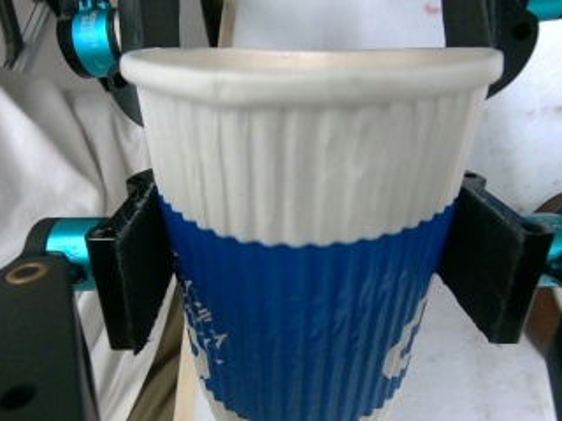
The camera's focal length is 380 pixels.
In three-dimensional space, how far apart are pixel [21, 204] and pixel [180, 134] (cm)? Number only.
23.7
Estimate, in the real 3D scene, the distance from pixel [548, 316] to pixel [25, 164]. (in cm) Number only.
31.1
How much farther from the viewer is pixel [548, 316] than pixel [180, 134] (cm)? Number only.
11.6
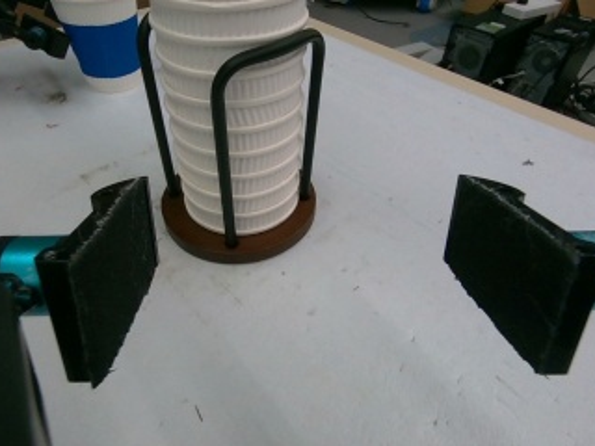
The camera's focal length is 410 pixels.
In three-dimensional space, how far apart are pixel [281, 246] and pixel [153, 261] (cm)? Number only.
14.8
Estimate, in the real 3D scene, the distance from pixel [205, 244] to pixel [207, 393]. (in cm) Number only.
8.8
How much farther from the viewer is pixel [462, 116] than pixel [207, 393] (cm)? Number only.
20.4
